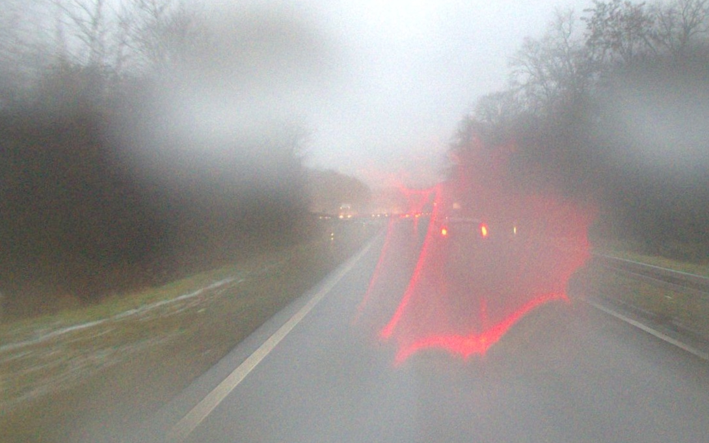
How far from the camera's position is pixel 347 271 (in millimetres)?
28441

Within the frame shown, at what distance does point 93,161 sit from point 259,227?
92.2 ft

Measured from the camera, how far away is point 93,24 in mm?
31541

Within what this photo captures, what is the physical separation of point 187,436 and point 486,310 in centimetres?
2212

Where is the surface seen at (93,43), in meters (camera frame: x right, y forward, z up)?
(-7.65, 31.55, 4.99)

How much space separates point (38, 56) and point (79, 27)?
229 inches

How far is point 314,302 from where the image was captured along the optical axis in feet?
60.4

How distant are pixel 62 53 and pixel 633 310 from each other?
19069 millimetres

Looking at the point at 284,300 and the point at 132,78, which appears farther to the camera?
the point at 132,78

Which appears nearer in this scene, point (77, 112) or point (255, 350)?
point (255, 350)

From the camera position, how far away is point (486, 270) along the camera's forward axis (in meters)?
29.1

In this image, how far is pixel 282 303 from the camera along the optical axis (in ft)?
60.9

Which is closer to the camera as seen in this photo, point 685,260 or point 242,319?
point 242,319

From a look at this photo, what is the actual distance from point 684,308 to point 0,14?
14512mm

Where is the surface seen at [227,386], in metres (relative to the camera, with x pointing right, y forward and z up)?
(-1.11, 9.42, -1.39)

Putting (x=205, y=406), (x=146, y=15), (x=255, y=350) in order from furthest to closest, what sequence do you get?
(x=146, y=15) → (x=255, y=350) → (x=205, y=406)

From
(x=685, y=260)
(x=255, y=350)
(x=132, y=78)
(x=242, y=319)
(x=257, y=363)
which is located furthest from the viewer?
(x=132, y=78)

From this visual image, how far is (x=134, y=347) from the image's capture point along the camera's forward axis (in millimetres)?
11912

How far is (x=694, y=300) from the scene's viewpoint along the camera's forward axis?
1692 cm

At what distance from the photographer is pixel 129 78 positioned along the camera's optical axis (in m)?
31.7

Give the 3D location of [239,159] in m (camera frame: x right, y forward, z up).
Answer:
(-5.51, 50.85, 2.85)

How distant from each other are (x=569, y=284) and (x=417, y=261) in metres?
6.27

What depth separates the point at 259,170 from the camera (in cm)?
5383
